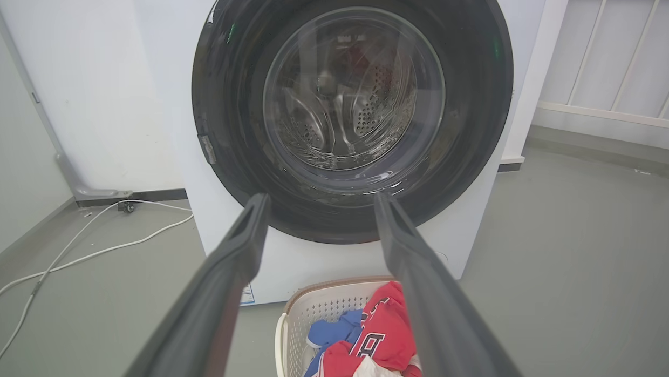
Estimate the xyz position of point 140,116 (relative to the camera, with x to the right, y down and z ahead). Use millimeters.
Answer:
(-702, -259, 932)

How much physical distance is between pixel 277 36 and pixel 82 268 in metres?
0.941

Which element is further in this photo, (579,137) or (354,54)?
(579,137)

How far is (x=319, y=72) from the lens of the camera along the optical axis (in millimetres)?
430

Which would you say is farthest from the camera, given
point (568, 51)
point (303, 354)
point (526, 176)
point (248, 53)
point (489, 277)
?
point (568, 51)

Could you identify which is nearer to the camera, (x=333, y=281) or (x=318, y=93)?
(x=318, y=93)

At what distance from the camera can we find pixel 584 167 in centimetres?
130.2

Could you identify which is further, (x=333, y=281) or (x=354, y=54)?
(x=333, y=281)

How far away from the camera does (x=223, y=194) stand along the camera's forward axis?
0.482m

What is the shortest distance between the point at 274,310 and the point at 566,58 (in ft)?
6.676

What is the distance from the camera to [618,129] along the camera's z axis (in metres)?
1.470

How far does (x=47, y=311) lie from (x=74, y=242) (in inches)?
12.03

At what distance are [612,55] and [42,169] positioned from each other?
8.784 feet

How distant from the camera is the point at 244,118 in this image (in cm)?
41.1

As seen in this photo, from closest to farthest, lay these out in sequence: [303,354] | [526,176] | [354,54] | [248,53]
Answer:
[248,53], [354,54], [303,354], [526,176]

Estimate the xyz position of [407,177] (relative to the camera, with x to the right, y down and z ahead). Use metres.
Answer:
(0.138, -0.021, 0.506)

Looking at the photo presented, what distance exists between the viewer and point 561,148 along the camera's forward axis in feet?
4.914

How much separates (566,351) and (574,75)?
1666mm

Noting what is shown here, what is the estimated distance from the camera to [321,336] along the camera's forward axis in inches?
20.76

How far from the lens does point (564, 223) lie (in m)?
0.929

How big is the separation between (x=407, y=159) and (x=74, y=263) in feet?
3.453

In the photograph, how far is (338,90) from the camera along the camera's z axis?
1.499ft

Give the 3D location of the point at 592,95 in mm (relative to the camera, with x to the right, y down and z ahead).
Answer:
(1518, -544, 1480)
